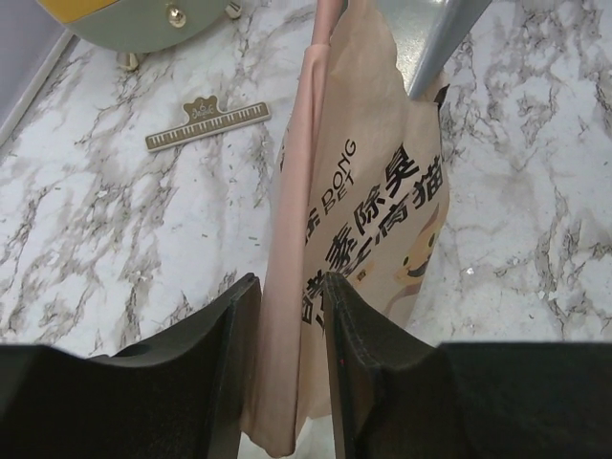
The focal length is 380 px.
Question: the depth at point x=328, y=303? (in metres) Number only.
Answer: 0.115

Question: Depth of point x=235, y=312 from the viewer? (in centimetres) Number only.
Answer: 10.0

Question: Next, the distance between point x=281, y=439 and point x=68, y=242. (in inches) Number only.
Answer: 15.7

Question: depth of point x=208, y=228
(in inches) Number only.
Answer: 15.8

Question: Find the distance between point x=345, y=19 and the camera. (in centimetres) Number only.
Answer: 13.5

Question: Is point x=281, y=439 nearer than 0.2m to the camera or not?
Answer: yes

